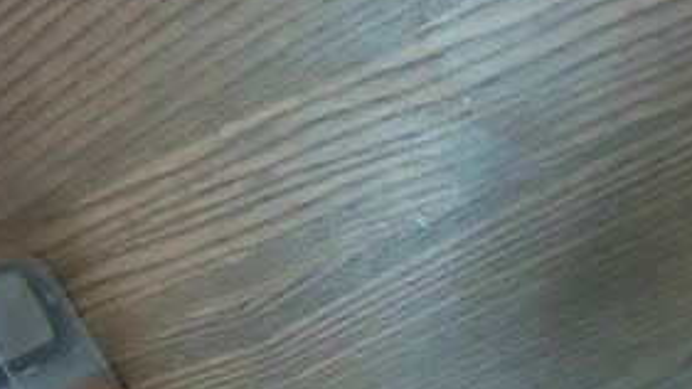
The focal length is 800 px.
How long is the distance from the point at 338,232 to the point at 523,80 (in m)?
0.10

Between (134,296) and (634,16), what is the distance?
0.816 ft

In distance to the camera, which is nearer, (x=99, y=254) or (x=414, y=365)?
(x=414, y=365)

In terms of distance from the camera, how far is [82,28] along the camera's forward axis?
36.5 centimetres

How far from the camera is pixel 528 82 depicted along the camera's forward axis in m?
0.32

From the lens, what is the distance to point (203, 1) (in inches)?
13.84

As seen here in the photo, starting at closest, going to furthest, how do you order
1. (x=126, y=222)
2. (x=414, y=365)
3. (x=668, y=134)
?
1. (x=668, y=134)
2. (x=414, y=365)
3. (x=126, y=222)

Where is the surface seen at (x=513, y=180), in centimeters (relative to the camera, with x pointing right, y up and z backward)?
(7.0, 0.5, -32.9)

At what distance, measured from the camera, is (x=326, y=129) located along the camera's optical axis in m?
0.34

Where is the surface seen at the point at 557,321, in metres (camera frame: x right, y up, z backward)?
(0.090, -0.054, -0.330)

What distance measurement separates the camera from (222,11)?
1.148 ft

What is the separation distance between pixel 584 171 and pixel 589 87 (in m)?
0.03

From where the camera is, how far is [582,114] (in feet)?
1.05

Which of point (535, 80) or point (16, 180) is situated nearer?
point (535, 80)

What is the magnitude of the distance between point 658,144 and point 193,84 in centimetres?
19.8

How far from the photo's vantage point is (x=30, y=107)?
375 mm

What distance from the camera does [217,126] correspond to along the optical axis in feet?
1.17

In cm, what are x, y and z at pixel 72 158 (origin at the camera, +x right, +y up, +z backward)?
(-12.3, 1.6, -37.3)

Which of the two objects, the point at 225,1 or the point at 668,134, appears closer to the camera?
the point at 668,134

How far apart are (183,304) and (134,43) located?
0.12m

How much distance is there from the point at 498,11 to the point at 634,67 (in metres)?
0.06

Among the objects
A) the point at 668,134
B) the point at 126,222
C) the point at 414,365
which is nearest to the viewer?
the point at 668,134

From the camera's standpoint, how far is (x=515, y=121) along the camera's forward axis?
0.33 m
